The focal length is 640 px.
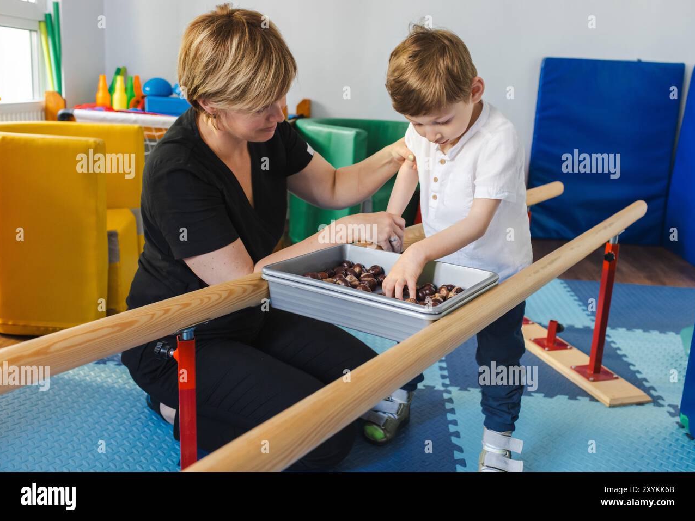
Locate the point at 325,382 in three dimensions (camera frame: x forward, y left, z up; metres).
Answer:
(1.70, 0.06, -0.32)

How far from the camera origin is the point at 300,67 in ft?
13.6

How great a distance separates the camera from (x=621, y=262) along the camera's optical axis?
3785 mm

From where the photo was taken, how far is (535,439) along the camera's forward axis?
193 cm

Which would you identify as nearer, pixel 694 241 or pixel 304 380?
pixel 304 380

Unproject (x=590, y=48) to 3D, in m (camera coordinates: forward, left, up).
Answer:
(4.02, -1.51, 1.32)

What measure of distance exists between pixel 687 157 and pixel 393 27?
1.96 m

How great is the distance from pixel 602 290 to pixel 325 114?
2.50 m

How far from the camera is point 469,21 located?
4.01m

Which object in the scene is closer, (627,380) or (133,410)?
(133,410)

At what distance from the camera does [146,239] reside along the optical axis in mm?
1596

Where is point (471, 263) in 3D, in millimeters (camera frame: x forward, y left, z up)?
(1659, -319, -7)

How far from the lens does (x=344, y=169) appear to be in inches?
72.7

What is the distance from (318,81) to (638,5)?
6.63 ft

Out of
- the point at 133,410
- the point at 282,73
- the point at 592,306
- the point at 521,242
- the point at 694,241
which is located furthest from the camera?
the point at 694,241

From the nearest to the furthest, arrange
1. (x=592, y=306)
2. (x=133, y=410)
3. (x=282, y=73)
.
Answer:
1. (x=282, y=73)
2. (x=133, y=410)
3. (x=592, y=306)

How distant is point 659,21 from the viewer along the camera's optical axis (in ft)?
13.0

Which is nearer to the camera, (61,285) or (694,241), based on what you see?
(61,285)

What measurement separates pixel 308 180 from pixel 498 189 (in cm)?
59

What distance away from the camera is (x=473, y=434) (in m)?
1.92

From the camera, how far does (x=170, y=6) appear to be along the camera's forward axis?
13.3 feet

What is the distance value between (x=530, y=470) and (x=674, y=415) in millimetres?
665

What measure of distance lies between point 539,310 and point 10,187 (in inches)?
90.2
